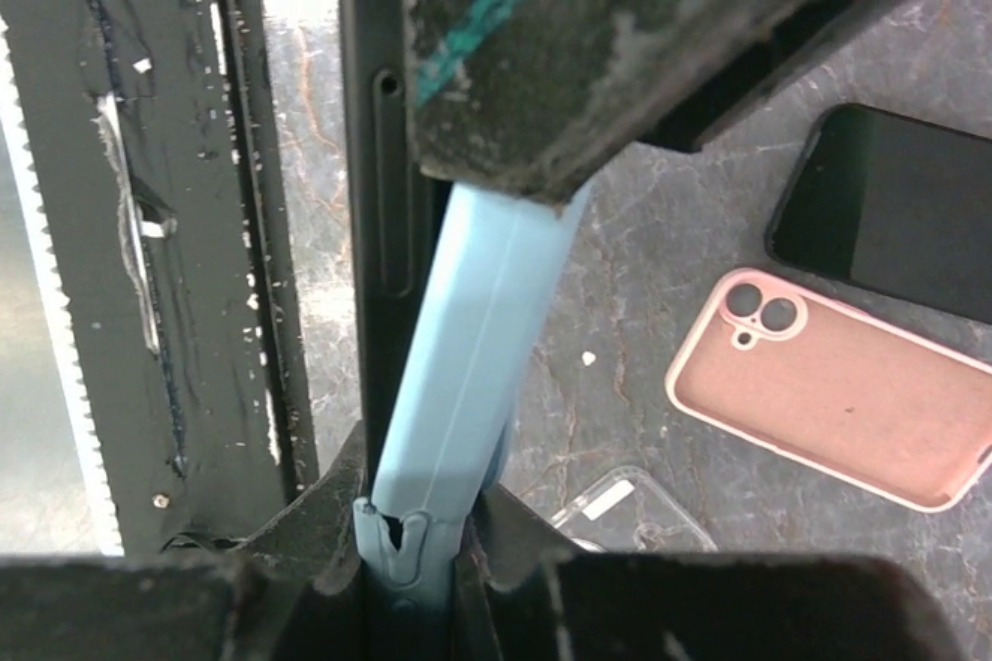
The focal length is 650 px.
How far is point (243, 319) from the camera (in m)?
0.351
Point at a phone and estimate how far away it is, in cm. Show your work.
Location: (917, 208)
Edge pixels: (907, 299), (955, 131)
Apparent size = √((955 − 907)² + (299 − 131)²) = 175 px
Real size ≈ 7.2 cm
Depth = focal length × real size ÷ apparent size = 650 × 7.2 ÷ 175 = 26.7 cm
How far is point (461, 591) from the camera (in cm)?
7.0
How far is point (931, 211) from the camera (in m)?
0.279
